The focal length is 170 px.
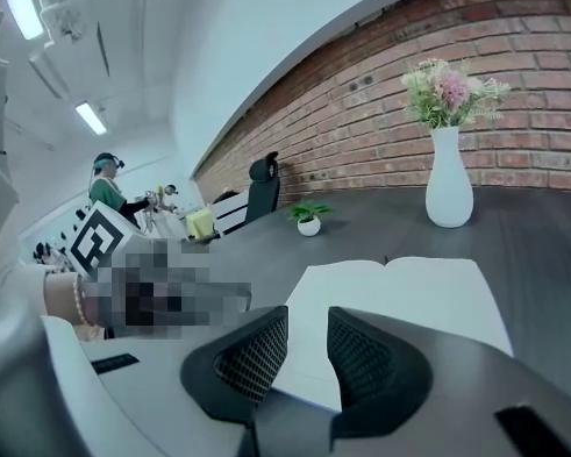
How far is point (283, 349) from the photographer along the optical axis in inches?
3.88

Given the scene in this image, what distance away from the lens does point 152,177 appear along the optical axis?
3.750 metres

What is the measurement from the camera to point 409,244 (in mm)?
292

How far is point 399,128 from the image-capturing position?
0.516 meters

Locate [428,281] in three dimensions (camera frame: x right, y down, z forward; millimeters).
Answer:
(198, 78, 194)

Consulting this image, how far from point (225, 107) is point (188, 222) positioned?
1230mm

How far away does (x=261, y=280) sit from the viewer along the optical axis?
1.220 ft

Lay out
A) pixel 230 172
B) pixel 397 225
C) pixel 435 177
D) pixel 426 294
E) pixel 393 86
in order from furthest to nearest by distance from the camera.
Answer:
1. pixel 230 172
2. pixel 393 86
3. pixel 397 225
4. pixel 435 177
5. pixel 426 294

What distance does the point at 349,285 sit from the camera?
25.6cm

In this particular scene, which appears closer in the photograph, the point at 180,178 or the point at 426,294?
the point at 426,294

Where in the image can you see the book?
(401, 288)

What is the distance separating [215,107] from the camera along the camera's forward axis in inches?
52.53

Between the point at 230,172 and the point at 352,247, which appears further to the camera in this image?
the point at 230,172

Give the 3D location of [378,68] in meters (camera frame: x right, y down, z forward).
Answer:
(0.325, -0.601, 0.453)

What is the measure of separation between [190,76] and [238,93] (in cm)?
126.1

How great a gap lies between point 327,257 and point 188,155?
11.315 feet

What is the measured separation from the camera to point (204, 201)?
14.303 ft

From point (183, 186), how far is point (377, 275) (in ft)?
16.108
